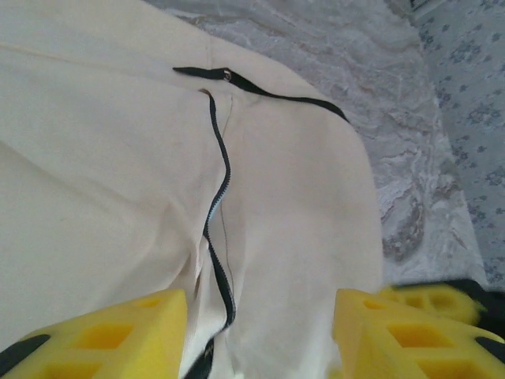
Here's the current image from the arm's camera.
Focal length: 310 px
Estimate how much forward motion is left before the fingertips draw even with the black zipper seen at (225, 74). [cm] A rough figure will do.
23 cm
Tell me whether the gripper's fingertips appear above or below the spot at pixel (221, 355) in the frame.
Above
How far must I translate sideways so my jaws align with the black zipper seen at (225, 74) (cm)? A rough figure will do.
Left 3 cm
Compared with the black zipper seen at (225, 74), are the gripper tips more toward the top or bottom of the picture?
Bottom
